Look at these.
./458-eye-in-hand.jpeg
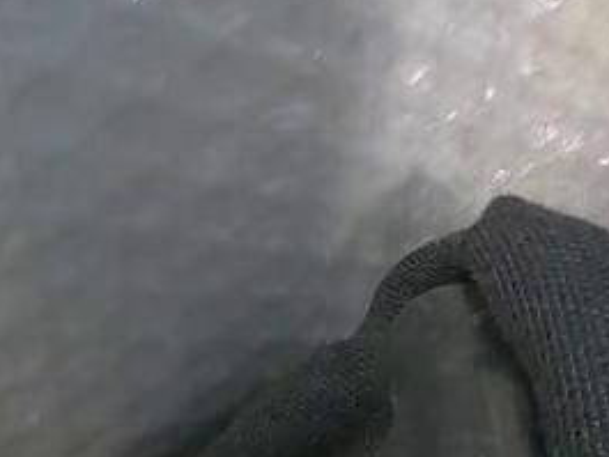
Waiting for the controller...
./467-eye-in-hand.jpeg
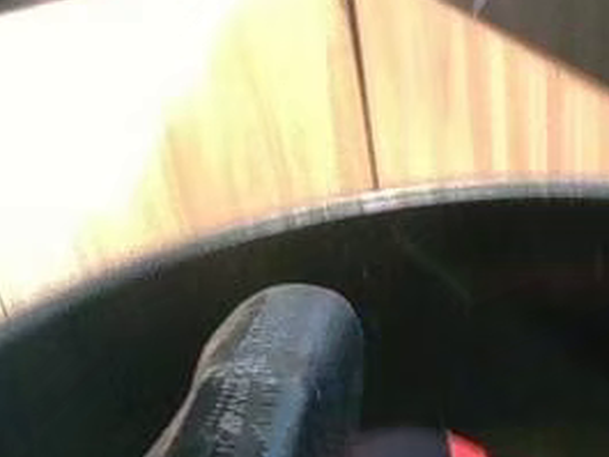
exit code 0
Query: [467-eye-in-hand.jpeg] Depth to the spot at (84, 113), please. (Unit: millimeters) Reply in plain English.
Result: Judging by eye, the spot at (84, 113) is 1221 millimeters from the camera.
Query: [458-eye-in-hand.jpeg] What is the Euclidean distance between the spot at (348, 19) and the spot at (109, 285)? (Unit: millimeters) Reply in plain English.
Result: Between the spot at (348, 19) and the spot at (109, 285), the distance is 42 millimeters.
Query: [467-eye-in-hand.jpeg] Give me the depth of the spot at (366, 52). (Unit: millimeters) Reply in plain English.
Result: The camera depth at the spot at (366, 52) is 1244 millimeters.
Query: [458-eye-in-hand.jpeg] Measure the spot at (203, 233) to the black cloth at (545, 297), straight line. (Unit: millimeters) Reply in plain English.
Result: The spot at (203, 233) and the black cloth at (545, 297) sit about 51 millimeters from each other.
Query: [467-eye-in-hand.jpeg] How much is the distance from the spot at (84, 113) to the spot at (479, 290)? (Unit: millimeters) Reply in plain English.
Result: Between the spot at (84, 113) and the spot at (479, 290), the distance is 996 millimeters.
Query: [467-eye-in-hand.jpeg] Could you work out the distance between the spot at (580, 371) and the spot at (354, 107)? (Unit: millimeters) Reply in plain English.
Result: Taking depth into account, the spot at (580, 371) and the spot at (354, 107) are 1057 millimeters apart.
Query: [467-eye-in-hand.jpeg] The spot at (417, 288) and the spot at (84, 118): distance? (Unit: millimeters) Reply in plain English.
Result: Straight-line distance, the spot at (417, 288) to the spot at (84, 118): 991 millimeters.
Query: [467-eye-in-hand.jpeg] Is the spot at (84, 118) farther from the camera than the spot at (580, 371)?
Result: Yes.
